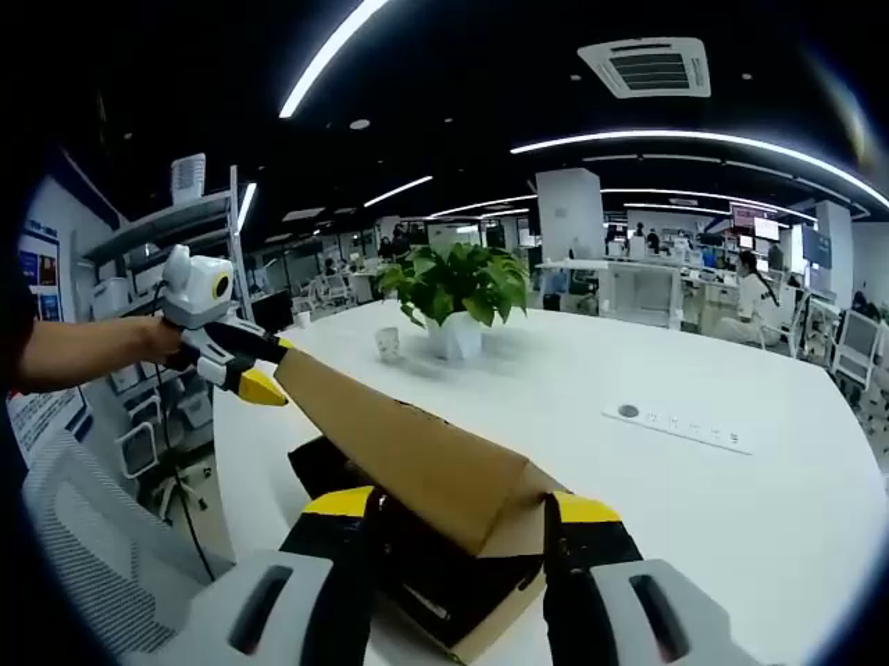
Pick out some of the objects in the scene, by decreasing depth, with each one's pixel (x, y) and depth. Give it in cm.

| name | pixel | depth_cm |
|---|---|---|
| white mesh chair | [338, 286] | 550.0 |
| white paper cup | [386, 339] | 79.5 |
| green potted plant | [452, 290] | 65.0 |

